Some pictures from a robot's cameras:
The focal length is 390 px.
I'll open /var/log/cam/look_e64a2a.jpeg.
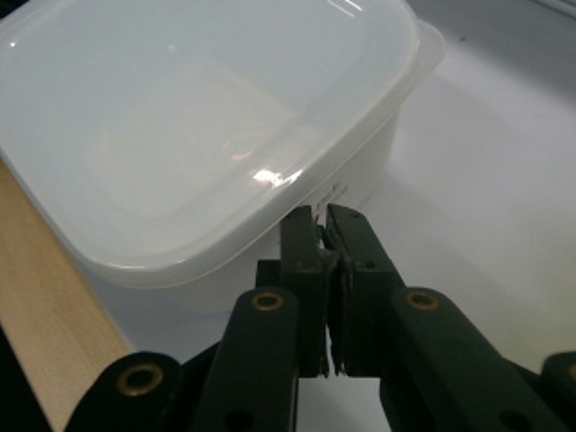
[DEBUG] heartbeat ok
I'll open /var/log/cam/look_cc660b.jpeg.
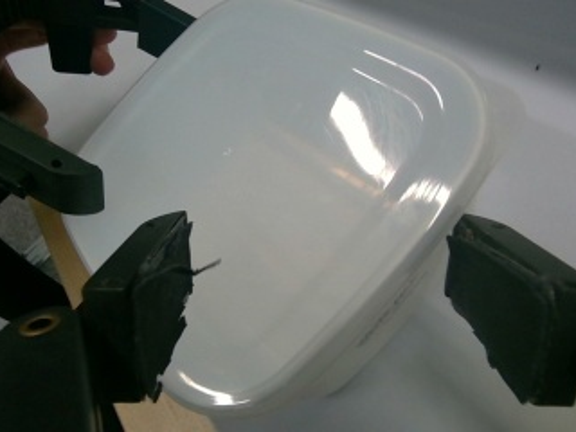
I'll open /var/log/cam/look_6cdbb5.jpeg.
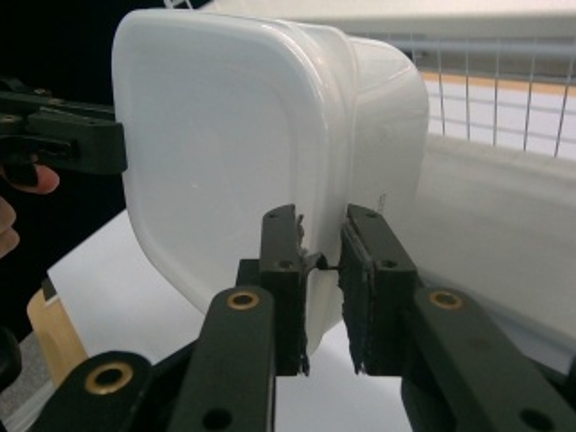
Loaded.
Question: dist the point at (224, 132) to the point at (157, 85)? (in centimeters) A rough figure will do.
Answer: About 5 centimeters

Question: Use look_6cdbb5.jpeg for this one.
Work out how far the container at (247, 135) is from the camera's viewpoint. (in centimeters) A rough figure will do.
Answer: About 13 centimeters

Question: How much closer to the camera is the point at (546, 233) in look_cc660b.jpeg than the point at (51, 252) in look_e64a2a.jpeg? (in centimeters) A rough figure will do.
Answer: 5 centimeters

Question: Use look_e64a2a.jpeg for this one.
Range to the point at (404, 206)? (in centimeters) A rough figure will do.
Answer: About 16 centimeters

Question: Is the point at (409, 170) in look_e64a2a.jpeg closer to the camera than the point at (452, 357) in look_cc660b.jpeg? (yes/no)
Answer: No

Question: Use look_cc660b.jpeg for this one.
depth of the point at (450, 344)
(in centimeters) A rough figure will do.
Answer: About 14 centimeters

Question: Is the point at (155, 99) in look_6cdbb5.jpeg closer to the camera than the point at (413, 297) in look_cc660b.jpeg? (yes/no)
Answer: No

